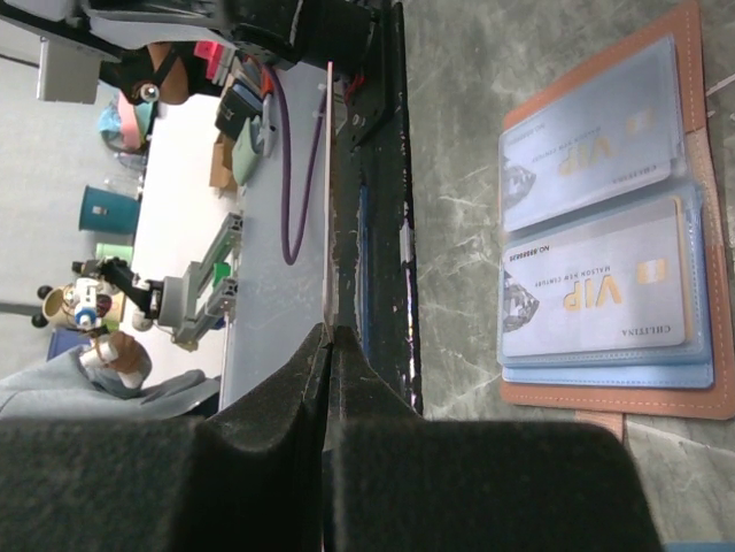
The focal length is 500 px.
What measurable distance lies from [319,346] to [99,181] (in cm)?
311.2

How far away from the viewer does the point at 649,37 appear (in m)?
0.21

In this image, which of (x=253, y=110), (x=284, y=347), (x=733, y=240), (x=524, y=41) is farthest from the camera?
(x=253, y=110)

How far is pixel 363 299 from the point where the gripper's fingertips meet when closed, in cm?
25.3

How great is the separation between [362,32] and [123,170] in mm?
2835

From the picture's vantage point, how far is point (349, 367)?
10.5cm

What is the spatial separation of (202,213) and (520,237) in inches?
107.89

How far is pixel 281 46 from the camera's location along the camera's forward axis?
0.41 m

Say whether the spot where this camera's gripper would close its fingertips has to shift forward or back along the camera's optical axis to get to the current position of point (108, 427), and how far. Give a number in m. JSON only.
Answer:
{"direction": "back", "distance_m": 0.116}

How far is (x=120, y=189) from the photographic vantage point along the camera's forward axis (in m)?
2.81

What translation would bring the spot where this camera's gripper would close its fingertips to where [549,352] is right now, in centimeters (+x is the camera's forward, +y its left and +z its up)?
(6.9, -8.9, -1.5)

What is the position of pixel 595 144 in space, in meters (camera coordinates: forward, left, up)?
(0.220, -0.099, 0.057)

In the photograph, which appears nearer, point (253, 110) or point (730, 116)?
point (730, 116)

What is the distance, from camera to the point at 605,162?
0.21 m

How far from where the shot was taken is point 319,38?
426mm

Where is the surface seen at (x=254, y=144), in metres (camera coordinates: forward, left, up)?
(0.806, 0.185, 0.215)

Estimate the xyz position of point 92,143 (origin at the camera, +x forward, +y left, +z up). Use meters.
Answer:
(2.834, 1.606, 0.773)

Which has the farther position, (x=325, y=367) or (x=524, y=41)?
(x=524, y=41)

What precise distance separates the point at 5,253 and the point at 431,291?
289.7 cm

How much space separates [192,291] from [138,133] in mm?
2245

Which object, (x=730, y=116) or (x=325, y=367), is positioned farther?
(x=730, y=116)

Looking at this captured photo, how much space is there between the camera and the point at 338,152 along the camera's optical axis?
0.50 meters

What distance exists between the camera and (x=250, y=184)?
2.786ft

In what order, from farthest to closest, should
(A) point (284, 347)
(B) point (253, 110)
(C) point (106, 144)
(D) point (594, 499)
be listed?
(C) point (106, 144), (B) point (253, 110), (A) point (284, 347), (D) point (594, 499)

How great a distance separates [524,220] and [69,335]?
273.4 cm

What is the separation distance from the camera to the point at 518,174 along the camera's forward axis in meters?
0.26

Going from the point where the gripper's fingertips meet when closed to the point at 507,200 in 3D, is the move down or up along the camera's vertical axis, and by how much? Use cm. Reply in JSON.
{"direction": "up", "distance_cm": 5.7}
